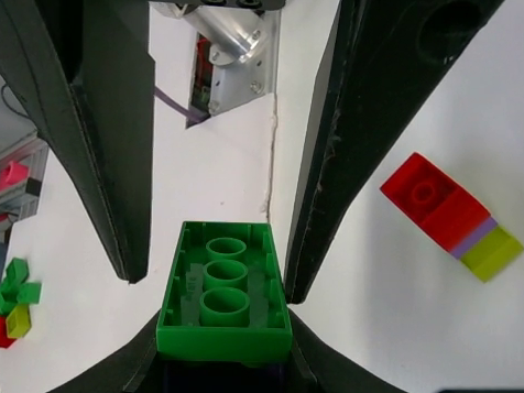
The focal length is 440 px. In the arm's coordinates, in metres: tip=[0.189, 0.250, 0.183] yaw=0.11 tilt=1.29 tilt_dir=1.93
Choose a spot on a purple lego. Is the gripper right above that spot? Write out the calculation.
Purple lego: at (489, 225)
Where the gripper would land: (417, 363)
Offset right in the picture ≈ 0.064 m
Offset up in the picture ≈ 0.071 m
Picture right, in the arm's axes = (cos(yaw), sin(yaw)) = (cos(0.11), sin(0.11)) = (0.994, 0.110)
Picture up, in the arm's axes = (-sin(yaw), cos(yaw)) = (-0.110, 0.994)
Move = offset right × picture right + offset up × picture up = 0.064 × (0.994, 0.110) + 0.071 × (-0.110, 0.994) = (0.056, 0.078) m
Target = tip + move = (0.189, 0.250) + (0.056, 0.078) = (0.245, 0.328) m
Length of the move = √(0.056² + 0.078²) = 0.096 m
Lined up (within 0.02 m)? 0.096 ≥ 0.02, so no
